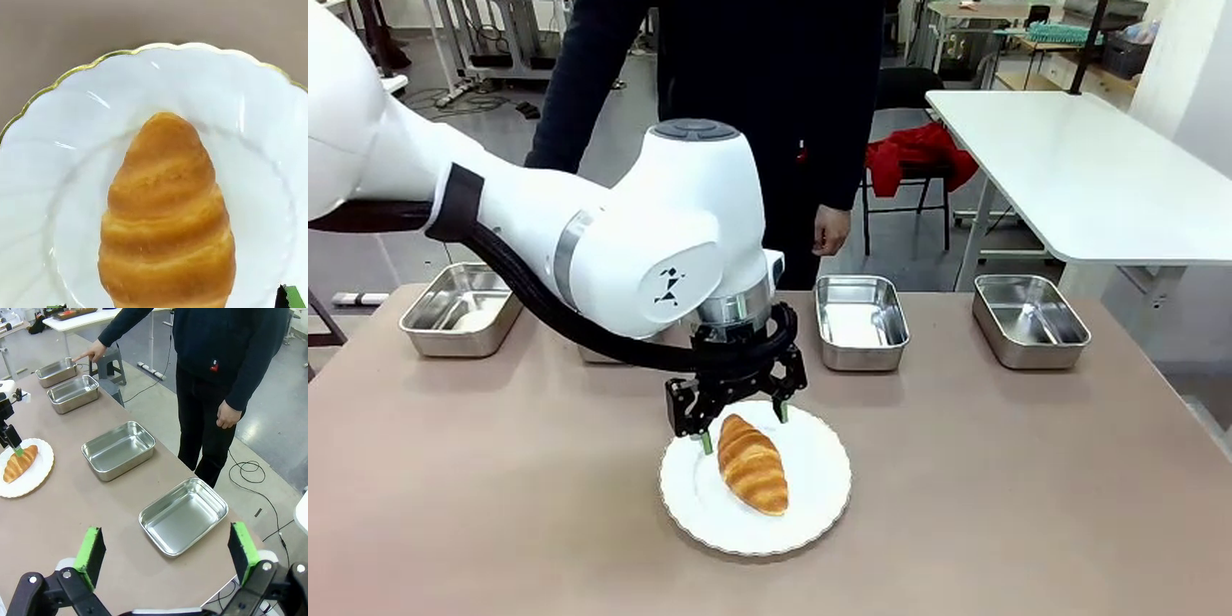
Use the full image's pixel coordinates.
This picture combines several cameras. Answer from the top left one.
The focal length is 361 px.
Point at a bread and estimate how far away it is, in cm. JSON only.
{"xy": [166, 235], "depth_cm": 15.8}
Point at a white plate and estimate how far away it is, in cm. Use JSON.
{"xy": [22, 170], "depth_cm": 17.1}
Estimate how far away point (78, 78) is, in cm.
15.4
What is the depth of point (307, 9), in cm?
15.5
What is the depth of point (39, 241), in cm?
19.0
